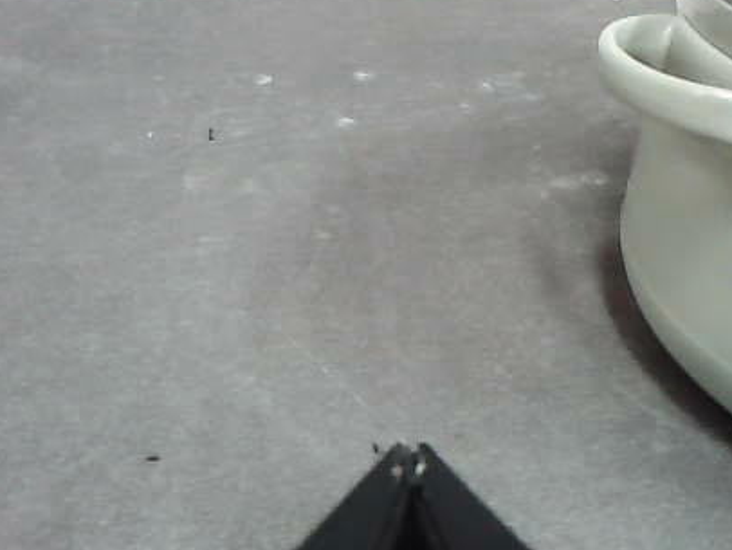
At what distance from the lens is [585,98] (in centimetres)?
51.0

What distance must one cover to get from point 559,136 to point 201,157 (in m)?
0.200

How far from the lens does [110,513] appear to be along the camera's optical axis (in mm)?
251

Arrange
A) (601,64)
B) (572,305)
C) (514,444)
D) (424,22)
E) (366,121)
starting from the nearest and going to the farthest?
1. (601,64)
2. (514,444)
3. (572,305)
4. (366,121)
5. (424,22)

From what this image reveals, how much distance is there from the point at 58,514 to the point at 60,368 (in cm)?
7.1

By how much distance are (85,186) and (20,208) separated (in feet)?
0.107

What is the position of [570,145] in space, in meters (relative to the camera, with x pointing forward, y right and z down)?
(0.456, 0.115, -0.073)

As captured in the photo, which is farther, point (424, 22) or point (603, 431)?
point (424, 22)

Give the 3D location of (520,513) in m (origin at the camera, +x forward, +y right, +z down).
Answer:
(0.247, 0.047, 0.073)

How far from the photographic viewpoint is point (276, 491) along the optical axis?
0.256 meters

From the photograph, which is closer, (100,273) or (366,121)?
(100,273)

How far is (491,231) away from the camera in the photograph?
0.382 metres

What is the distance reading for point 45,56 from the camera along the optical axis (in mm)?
584

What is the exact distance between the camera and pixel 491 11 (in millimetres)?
657

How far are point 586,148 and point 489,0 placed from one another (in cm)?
27.8

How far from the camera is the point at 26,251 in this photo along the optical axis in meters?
0.373

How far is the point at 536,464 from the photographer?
0.263 meters

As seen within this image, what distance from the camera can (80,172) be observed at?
0.437m

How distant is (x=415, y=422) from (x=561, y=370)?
6.1cm

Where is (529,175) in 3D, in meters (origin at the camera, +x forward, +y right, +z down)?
(0.427, 0.085, -0.052)

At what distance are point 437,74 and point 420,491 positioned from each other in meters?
0.471

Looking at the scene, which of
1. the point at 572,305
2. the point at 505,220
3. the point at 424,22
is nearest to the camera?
the point at 572,305

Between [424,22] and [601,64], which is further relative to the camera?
[424,22]
